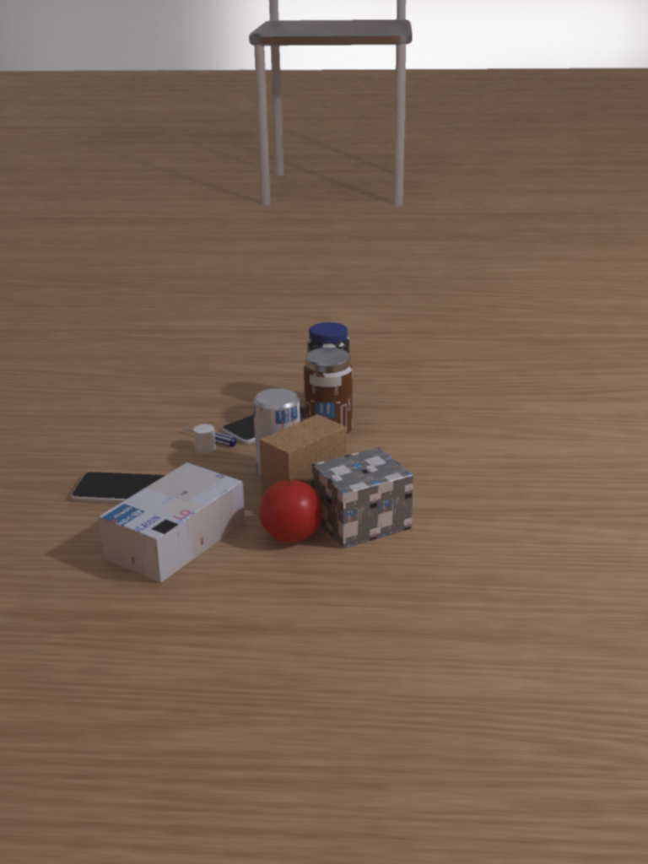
Could you check which is nearer to the camera, the box @ (363, 496) or the screwdriver?
Answer: The box is nearer.
Report the depth value at the jar @ (329, 386).
Answer: Roughly 1.5 m.
What's the camera's distance to the cylinder @ (204, 438)?
Answer: 1.5 m, roughly.
teleop here, will the box @ (363, 496) fit between the pads at 0.21 m open? Answer yes or no.
Answer: yes
